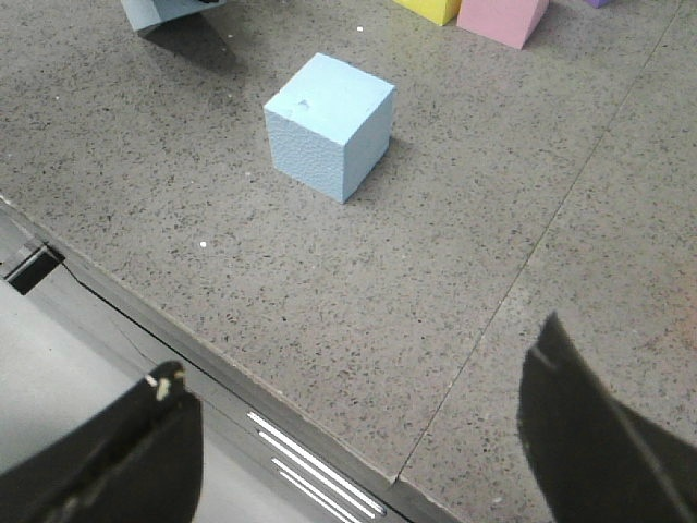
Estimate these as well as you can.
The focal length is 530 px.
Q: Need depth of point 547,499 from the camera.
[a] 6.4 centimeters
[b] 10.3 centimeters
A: [b] 10.3 centimeters
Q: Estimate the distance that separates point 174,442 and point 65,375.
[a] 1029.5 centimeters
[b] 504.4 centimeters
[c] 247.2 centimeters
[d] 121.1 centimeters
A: [d] 121.1 centimeters
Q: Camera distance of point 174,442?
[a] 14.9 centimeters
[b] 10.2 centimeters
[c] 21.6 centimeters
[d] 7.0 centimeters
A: [b] 10.2 centimeters
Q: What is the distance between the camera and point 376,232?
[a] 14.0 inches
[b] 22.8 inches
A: [a] 14.0 inches
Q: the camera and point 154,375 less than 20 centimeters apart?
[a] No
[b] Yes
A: [b] Yes
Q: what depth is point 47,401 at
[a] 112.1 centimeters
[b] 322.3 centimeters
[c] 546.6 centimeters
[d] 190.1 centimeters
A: [a] 112.1 centimeters
